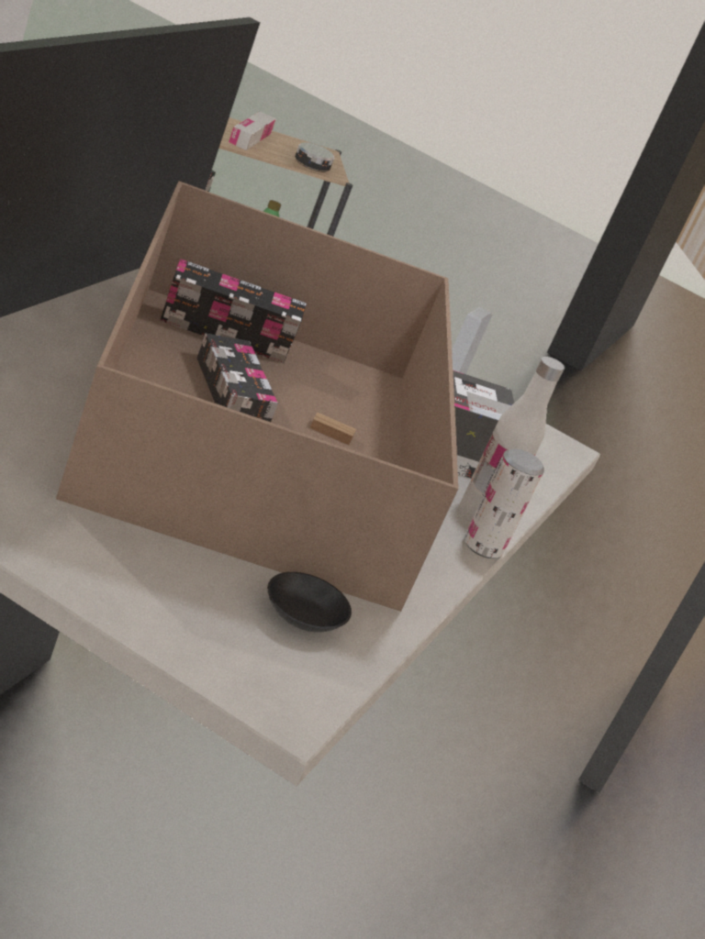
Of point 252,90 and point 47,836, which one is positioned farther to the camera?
point 252,90

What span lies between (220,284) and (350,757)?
1.22m

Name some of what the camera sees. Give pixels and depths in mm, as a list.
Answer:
- bottle [514,432]: 1829 mm
- box [232,310]: 2020 mm

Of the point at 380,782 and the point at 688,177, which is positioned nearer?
the point at 380,782

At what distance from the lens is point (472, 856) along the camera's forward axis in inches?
109.99

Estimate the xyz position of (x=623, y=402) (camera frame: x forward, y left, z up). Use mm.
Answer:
(4937, -900, 224)

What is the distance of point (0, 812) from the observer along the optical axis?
97.28 inches

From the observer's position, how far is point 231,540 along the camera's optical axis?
162.7 cm

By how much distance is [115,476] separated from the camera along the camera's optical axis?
1.59m

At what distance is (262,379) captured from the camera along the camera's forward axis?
1926 millimetres

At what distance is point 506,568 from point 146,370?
1966 mm

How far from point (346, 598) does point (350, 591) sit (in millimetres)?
49

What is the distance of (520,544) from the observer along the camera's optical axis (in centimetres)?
193.7

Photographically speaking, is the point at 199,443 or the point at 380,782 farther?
the point at 380,782

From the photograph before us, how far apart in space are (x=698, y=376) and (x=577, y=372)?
2.047 ft

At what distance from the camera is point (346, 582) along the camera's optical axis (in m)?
1.65

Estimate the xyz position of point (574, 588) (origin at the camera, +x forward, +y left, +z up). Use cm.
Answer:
(377.8, -56.3, -30.2)

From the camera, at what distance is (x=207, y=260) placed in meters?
2.10
